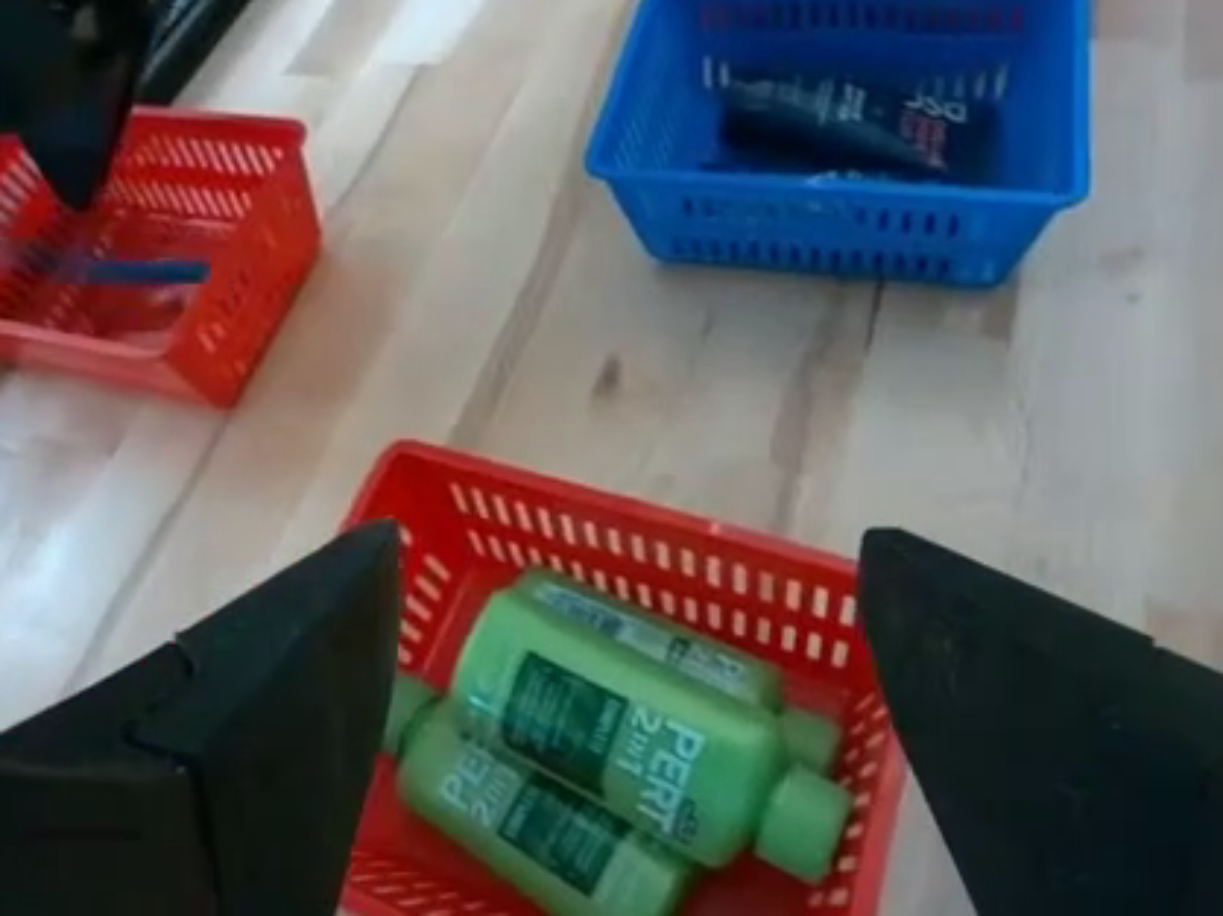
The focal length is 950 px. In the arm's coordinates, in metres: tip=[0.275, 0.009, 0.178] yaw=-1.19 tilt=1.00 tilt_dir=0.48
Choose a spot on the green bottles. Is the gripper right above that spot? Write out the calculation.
Green bottles: pixel (610, 736)
Spot straight below the gripper: (679, 822)
Offset right in the picture ≈ -0.014 m
Offset up in the picture ≈ 0.018 m
Picture right, in the arm's axes = (cos(yaw), sin(yaw)) = (cos(-1.19), sin(-1.19)) = (0.372, -0.928)
Picture up, in the arm's axes = (-sin(yaw), cos(yaw)) = (0.928, 0.372)
Move = offset right * picture right + offset up * picture up = -0.014 * (0.372, -0.928) + 0.018 * (0.928, 0.372) = (0.011, 0.020) m
Goal = tip + move = (0.275, 0.009) + (0.011, 0.020) = (0.286, 0.029) m
Length of the move = sqrt(0.011^2 + 0.020^2) = 0.023 m
Lined up (within 0.02 m)? 0.023 >= 0.02, so no
